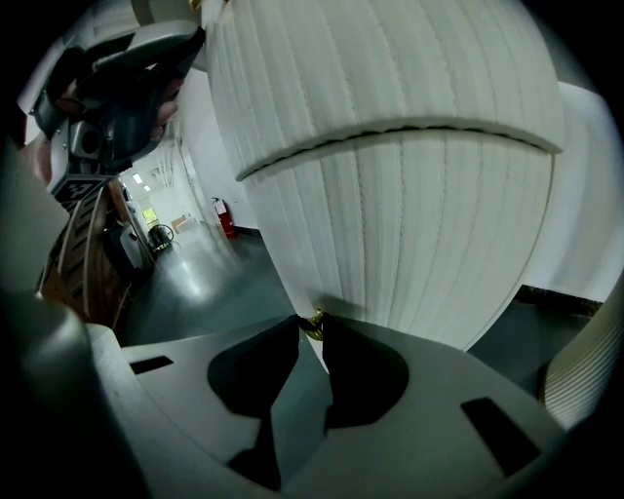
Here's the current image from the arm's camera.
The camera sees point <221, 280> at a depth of ninety-three centimetres.
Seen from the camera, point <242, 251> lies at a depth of one hundred twenty-five centimetres.
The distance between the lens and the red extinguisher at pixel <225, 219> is one hundred fifty-six centimetres.
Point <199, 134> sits one hundred twenty-eight centimetres from the camera.
